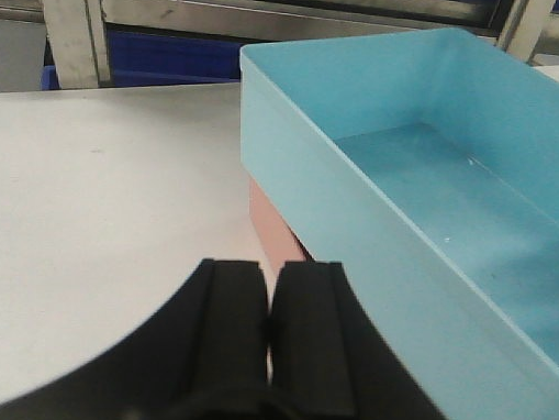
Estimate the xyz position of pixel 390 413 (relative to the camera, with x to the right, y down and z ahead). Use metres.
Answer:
(0.014, 0.025, 0.069)

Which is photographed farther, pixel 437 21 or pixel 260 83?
pixel 437 21

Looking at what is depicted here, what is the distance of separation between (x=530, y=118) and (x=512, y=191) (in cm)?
7.0

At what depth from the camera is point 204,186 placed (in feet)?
1.716

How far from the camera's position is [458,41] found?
504 millimetres

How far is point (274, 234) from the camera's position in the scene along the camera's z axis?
0.450m

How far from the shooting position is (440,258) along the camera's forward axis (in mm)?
241

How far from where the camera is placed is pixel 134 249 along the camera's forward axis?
0.457 meters

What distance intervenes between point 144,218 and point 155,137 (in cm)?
11.6

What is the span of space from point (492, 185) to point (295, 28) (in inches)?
12.42

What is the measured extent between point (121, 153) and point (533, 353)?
43.3 centimetres

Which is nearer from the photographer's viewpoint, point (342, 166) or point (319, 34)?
point (342, 166)

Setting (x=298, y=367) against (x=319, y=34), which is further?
(x=319, y=34)

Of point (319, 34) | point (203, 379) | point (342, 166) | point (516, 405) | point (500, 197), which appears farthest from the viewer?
point (319, 34)

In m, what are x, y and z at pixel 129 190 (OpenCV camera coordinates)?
(-0.142, -0.018, 0.507)

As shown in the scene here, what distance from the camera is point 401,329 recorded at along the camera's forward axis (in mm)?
290

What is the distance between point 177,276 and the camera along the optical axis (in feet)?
1.442

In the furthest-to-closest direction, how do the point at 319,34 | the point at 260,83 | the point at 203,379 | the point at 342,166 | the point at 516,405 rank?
1. the point at 319,34
2. the point at 260,83
3. the point at 342,166
4. the point at 516,405
5. the point at 203,379

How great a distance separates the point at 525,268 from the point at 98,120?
1.420 ft

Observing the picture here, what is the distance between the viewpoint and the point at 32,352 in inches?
15.06

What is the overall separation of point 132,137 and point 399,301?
1.217 feet

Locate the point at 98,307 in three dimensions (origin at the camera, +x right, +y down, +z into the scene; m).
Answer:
(-0.139, 0.074, 0.414)

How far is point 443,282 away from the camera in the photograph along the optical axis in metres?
0.244
